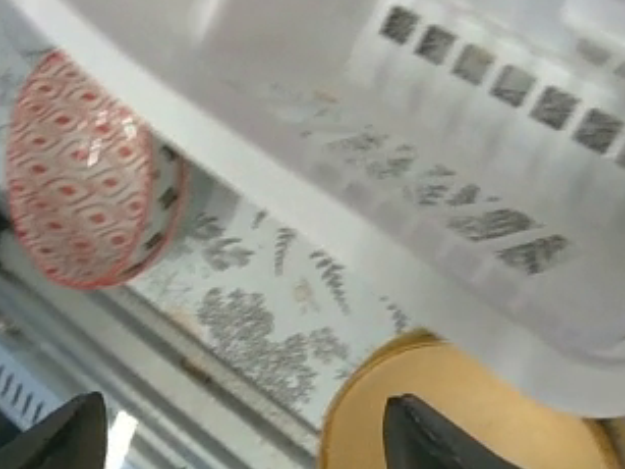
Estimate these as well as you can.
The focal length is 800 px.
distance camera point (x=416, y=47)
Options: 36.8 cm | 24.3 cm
36.8 cm
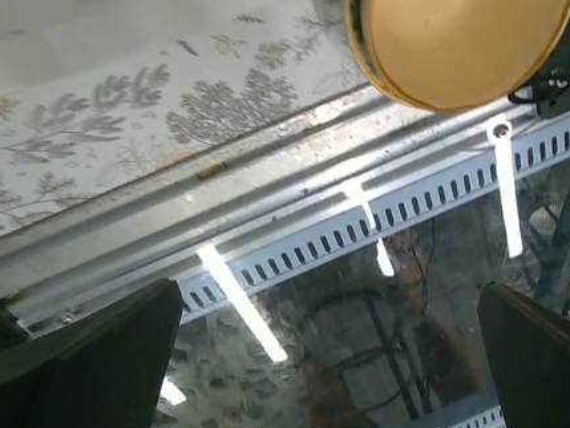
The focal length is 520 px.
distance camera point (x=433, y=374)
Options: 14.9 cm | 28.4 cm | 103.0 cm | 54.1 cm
54.1 cm
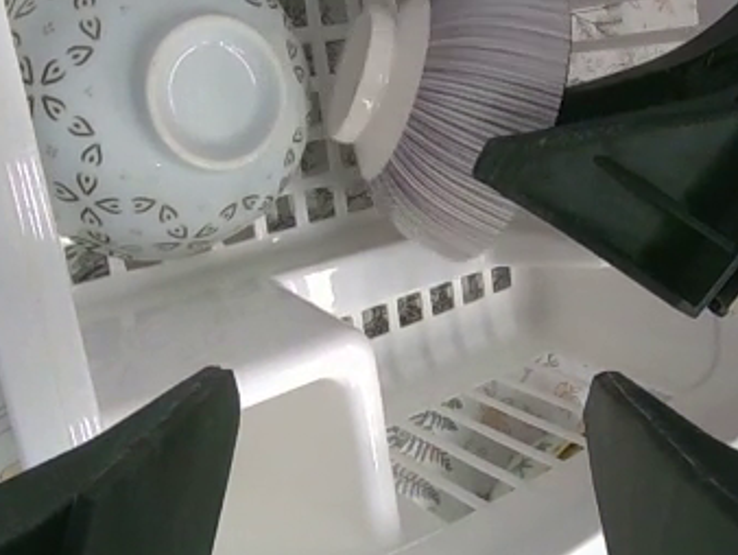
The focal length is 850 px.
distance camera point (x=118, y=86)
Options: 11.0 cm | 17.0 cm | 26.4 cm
26.4 cm
